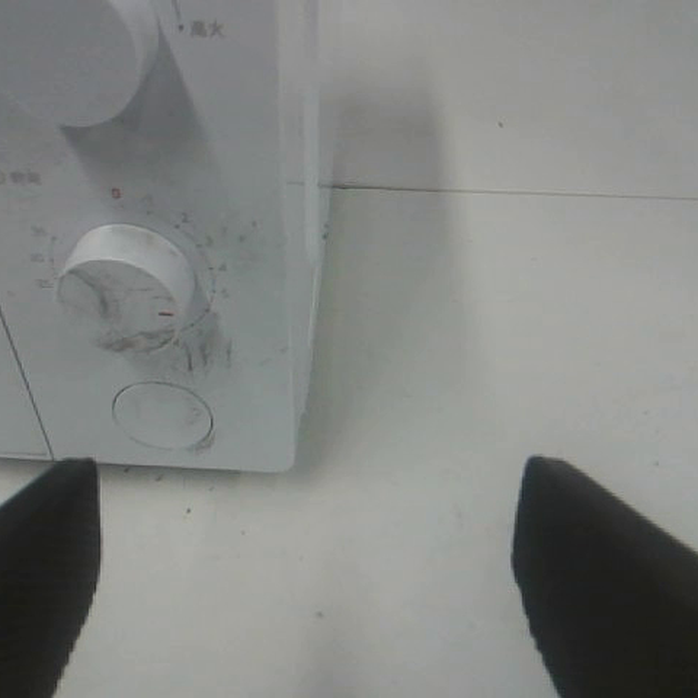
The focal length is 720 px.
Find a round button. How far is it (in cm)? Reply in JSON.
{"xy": [162, 415], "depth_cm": 25.9}
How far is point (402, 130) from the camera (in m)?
0.547
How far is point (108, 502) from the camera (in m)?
0.288
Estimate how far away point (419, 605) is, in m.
0.256
